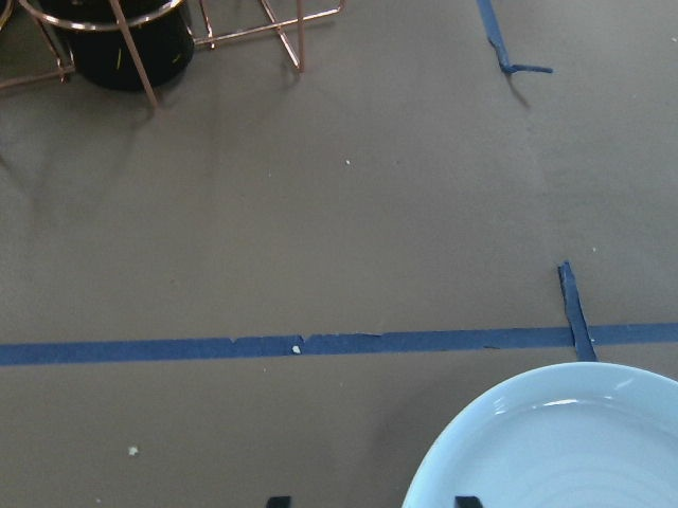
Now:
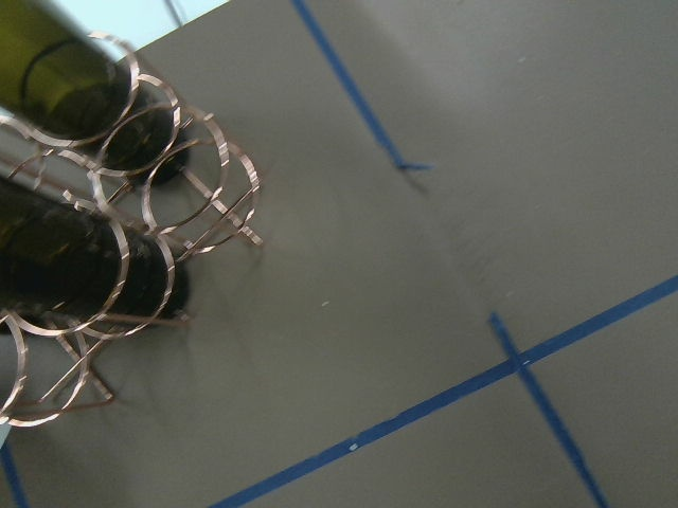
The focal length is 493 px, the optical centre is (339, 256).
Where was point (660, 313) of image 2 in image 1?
out of view
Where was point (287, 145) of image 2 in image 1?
out of view
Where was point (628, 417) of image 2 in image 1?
out of view
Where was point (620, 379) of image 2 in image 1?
out of view
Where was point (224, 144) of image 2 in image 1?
out of view
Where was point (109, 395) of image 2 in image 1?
out of view
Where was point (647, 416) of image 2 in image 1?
out of view
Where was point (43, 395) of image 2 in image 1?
out of view
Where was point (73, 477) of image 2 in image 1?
out of view
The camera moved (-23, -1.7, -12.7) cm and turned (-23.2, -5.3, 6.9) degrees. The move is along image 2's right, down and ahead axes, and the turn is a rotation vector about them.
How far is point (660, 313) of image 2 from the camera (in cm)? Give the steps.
Same point in image 1: out of view, so can't triangulate
Estimated depth ≈ 35.0 cm
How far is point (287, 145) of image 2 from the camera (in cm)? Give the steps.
Same point in image 1: out of view, so can't triangulate
Estimated depth ≈ 36.6 cm
